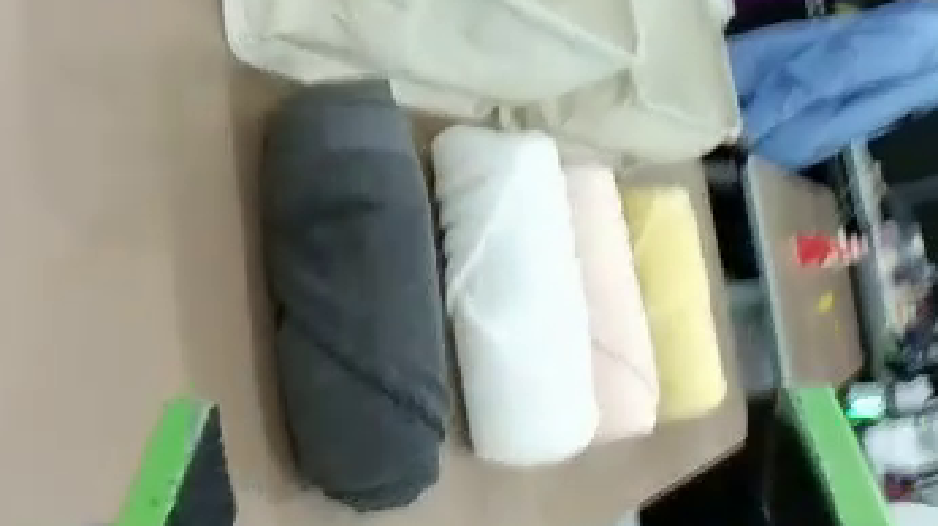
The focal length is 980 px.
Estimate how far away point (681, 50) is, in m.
0.97
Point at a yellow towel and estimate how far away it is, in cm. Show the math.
Location: (660, 210)
Opposite edges: (657, 188), (696, 416)
Span in pixels = √((696 − 657)² + (416 − 188)²) = 231 px
Physical span ≈ 21.0 cm
Distance = focal length × physical span ÷ span in pixels = 980 × 21.0 ÷ 231 = 89.1 cm
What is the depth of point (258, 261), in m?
0.48
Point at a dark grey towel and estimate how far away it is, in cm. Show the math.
Location: (353, 261)
Opposite edges: (329, 88), (382, 508)
Span in pixels = √((382 − 329)² + (508 − 88)²) = 423 px
Physical span ≈ 20.2 cm
Distance = focal length × physical span ÷ span in pixels = 980 × 20.2 ÷ 423 = 46.8 cm
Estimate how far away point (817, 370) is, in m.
2.32
